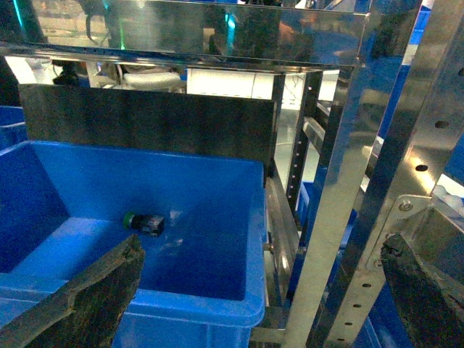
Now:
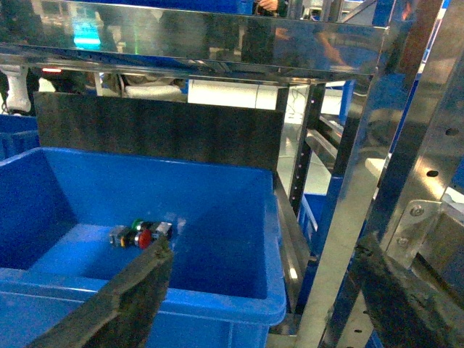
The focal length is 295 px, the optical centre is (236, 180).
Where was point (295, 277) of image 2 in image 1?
[287, 268]
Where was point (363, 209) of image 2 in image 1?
[348, 206]
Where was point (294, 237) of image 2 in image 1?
[288, 229]
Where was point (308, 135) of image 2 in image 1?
[305, 122]
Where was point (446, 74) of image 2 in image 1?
[436, 62]
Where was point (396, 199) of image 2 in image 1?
[385, 194]
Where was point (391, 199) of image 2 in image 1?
[380, 193]
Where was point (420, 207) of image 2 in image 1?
[409, 202]
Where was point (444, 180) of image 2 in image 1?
[434, 174]
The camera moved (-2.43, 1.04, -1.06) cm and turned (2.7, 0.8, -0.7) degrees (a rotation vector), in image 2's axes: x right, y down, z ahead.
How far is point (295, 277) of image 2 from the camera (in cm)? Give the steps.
Same point in image 1: (287, 268)
Lens distortion: small
With the camera's turn undone = (287, 268) rotated by (-2.7, -0.8, 0.7) degrees = (282, 284)
Shift in x = 282 - 295 = -13 px
Pixels from centre = 282 - 236 = 46 px
Depth = (focal length * move right - pixels from centre * move ahead) / shift = (295 * (-2.43) - 46 * (-1.06)) / (-13) = (-716.85 - (-48.76)) / (-13) = -668.09 / (-13) = 51.4 cm
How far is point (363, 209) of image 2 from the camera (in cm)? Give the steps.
Same point in image 1: (348, 206)
Lens distortion: small
With the camera's turn undone = (348, 206) rotated by (-2.7, -0.8, 0.7) degrees = (343, 221)
Shift in x = 343 - 363 = -20 px
Pixels from centre = 343 - 236 = 107 px
Depth = (focal length * move right - pixels from centre * move ahead) / shift = (295 * (-2.43) - 107 * (-1.06)) / (-20) = (-716.85 - (-113.42)) / (-20) = -603.43 / (-20) = 30.2 cm
